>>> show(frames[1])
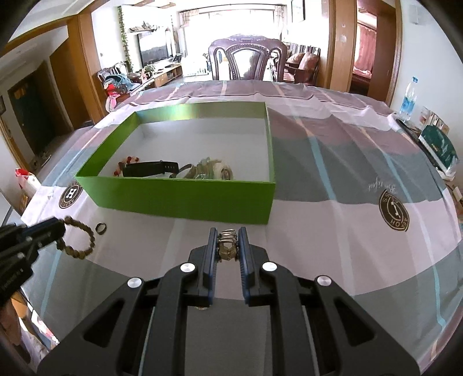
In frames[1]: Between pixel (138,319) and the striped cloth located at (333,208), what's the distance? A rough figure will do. ~25 centimeters
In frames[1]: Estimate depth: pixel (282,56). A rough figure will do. ~76 centimeters
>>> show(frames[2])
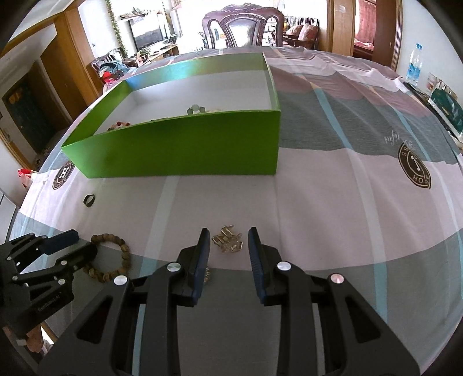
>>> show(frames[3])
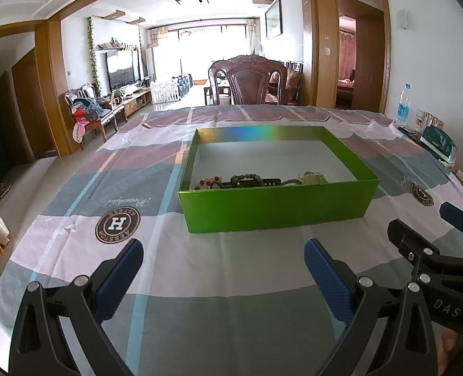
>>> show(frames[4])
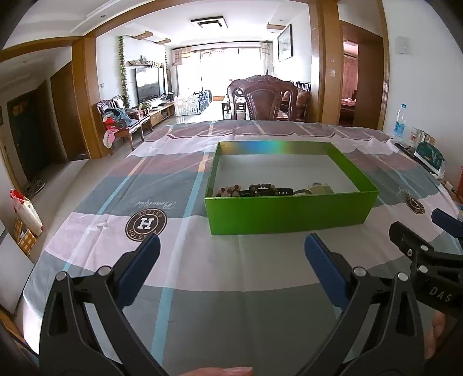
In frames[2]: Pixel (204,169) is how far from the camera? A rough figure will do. ~18 centimeters
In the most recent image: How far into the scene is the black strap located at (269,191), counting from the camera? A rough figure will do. ~31 centimeters
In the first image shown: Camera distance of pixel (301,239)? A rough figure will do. ~19 centimeters
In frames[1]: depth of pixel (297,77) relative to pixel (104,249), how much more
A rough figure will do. ~182 centimeters
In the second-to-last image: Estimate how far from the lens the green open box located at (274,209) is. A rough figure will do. ~24 centimeters
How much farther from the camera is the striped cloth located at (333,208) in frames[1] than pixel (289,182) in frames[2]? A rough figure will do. 5 centimeters
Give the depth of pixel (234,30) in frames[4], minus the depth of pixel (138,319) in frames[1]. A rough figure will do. 347 centimeters
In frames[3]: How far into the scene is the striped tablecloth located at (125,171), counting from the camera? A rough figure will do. ~40 centimeters
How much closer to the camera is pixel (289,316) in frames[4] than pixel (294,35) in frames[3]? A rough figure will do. 219 centimeters
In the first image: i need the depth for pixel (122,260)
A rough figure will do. ~18 centimeters
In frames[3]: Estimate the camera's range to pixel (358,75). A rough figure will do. ~242 centimeters
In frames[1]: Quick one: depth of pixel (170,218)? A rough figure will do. ~23 centimeters
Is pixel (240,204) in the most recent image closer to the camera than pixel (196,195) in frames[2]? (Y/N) N
